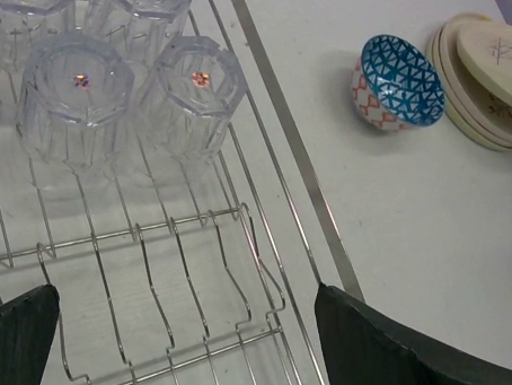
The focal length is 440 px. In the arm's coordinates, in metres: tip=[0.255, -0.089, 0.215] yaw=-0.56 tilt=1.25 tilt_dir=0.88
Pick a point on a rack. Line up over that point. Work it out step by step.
Rack: at (178, 364)
Spot straight below the gripper: (93, 371)
Offset right in the picture ≈ 0.066 m
Offset up in the picture ≈ 0.007 m
Picture right, in the arm's axes = (cos(yaw), sin(yaw)) = (cos(-0.56), sin(-0.56)) = (0.847, -0.531)
Picture up, in the arm's axes = (-sin(yaw), cos(yaw)) = (0.531, 0.847)
Move = offset right · picture right + offset up · picture up = 0.066 · (0.847, -0.531) + 0.007 · (0.531, 0.847) = (0.060, -0.029) m
New position = tip + move = (0.255, -0.089) + (0.060, -0.029) = (0.315, -0.118) m
Length of the move = √(0.060² + (-0.029)²) = 0.067 m
Already lined up (within 0.02 m)? 0.067 ≥ 0.02, so no
